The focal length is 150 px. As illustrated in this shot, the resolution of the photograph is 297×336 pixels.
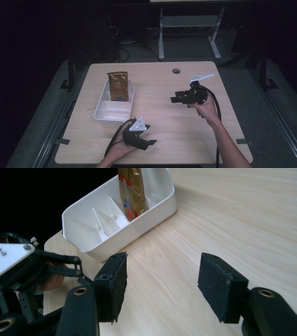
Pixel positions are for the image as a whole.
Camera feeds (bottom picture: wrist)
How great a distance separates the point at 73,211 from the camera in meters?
0.362

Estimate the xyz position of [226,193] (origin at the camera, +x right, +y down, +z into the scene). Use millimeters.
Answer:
(162, -122, 316)

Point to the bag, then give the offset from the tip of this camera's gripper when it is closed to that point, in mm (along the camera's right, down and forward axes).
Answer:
(132, 189), offset (-39, -127, 179)

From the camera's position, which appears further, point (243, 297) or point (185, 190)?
point (185, 190)

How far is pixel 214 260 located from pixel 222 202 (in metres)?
0.264

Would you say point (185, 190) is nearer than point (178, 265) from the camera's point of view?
No

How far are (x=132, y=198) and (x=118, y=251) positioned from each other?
115mm

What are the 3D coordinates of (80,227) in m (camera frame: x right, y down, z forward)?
(-0.169, -0.062, 0.381)

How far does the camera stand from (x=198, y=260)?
0.245 meters

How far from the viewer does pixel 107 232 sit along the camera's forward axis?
1.190 feet

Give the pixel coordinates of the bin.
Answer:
(139,216)

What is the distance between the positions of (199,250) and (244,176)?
212mm

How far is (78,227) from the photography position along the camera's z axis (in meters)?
0.374

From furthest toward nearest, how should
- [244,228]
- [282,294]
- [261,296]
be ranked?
[244,228] > [282,294] > [261,296]

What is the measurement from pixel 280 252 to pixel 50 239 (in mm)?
600

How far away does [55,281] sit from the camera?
26.7cm

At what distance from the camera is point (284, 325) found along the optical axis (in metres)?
0.050

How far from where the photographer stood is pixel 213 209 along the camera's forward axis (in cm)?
30.1

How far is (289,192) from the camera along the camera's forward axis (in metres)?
0.256
